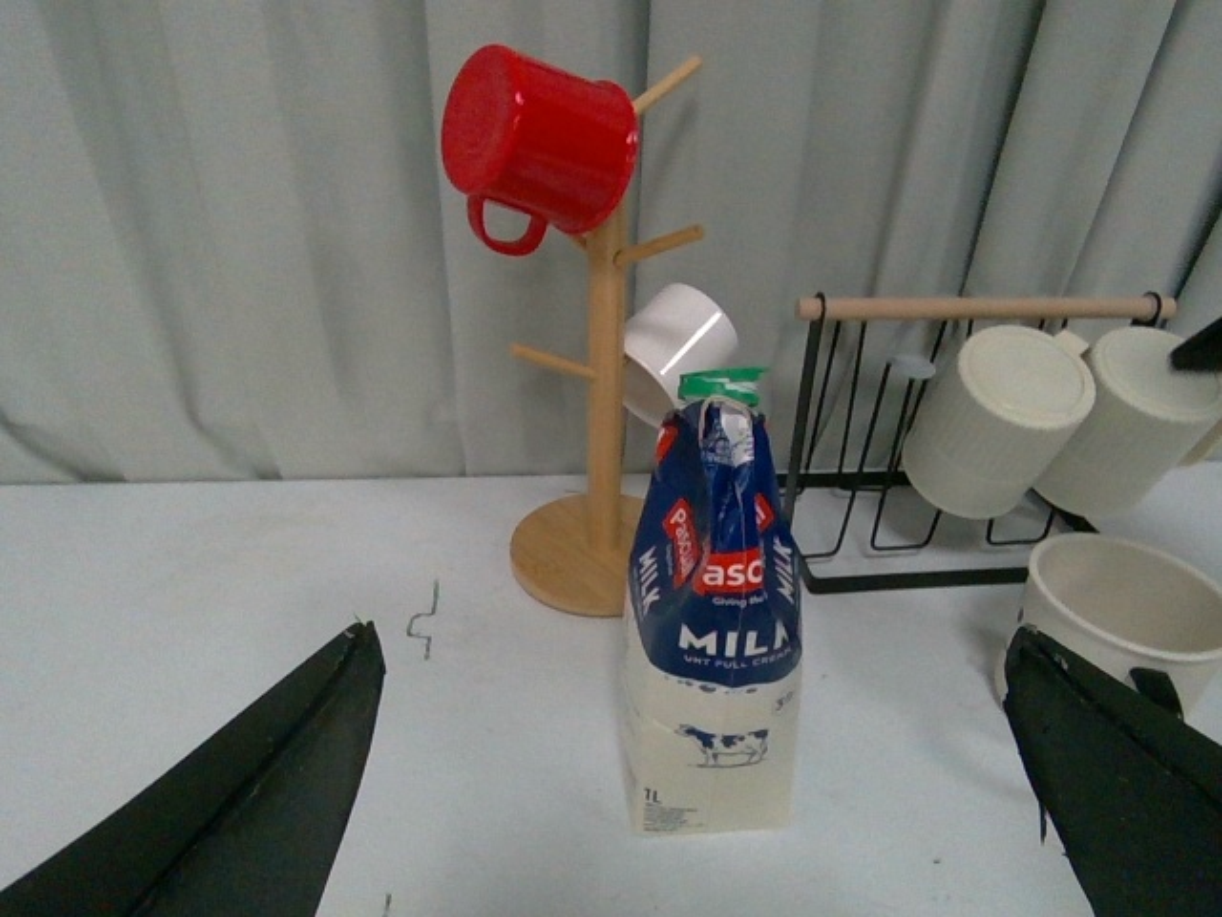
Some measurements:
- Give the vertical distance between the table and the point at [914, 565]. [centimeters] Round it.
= 0
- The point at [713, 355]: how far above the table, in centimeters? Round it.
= 14
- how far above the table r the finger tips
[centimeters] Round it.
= 26
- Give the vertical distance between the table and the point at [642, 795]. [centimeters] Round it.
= 3
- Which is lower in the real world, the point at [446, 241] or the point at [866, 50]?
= point at [446, 241]
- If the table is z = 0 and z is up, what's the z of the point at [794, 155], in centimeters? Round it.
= 25
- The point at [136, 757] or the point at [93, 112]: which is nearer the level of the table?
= point at [136, 757]
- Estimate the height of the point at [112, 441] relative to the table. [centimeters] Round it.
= 4
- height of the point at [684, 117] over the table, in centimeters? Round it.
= 27
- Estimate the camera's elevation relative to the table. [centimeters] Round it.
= 33
